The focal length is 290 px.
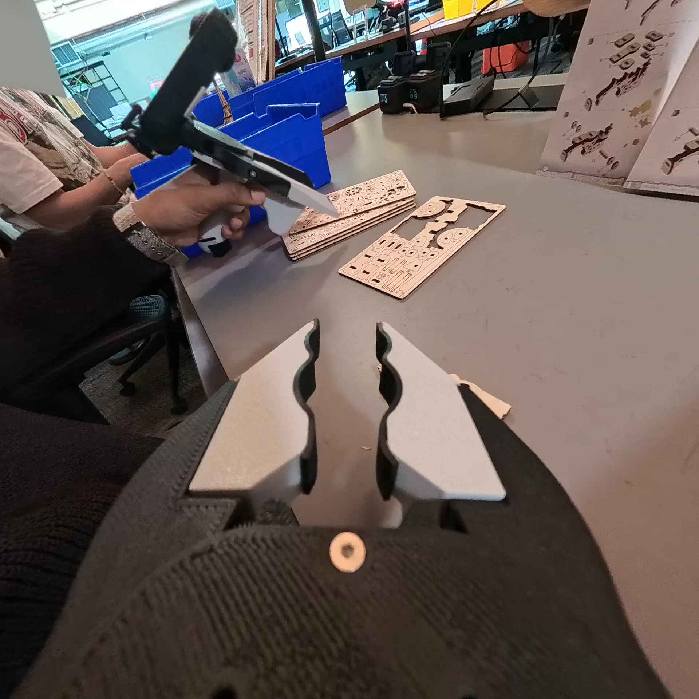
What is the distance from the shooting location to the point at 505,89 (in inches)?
22.20

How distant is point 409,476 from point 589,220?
0.309m

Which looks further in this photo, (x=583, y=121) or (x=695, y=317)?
(x=583, y=121)

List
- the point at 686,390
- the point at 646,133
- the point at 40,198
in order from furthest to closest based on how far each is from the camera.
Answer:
the point at 40,198, the point at 646,133, the point at 686,390

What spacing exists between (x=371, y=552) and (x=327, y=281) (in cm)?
27.8

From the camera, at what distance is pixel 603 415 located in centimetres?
15.5

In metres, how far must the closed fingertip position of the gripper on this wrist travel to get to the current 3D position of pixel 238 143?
0.270

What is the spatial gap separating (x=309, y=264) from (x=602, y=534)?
31.9cm

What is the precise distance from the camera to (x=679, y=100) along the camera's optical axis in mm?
230

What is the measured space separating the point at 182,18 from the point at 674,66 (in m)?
6.439

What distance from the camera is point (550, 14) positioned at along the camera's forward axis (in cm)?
28.9

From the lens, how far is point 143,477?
0.215 ft

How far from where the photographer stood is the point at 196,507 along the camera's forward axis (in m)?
0.060

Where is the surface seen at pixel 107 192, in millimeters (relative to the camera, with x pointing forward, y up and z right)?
(768, 410, -633)

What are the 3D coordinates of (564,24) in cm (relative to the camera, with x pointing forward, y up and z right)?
(127.2, 141.1, 93.3)

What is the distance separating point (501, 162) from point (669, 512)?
1.312 feet

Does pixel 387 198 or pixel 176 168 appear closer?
pixel 387 198

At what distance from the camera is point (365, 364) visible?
222mm

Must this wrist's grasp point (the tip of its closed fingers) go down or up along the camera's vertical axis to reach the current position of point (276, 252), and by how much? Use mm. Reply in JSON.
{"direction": "up", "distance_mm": 111}

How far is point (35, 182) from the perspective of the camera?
65.2 cm

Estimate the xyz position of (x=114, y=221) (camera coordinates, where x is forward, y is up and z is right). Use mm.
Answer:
(304, 133, -243)

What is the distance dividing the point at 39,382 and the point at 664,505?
1.606ft

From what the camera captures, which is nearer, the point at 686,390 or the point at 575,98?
the point at 686,390

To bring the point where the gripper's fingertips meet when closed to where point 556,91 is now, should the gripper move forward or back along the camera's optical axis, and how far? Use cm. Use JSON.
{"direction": "forward", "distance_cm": 32.6}

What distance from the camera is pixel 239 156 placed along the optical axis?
0.912ft

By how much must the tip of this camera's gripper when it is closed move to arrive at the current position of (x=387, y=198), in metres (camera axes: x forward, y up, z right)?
(0.216, 0.175, 0.048)

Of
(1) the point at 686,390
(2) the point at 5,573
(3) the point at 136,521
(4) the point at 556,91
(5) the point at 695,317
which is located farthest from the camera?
(4) the point at 556,91
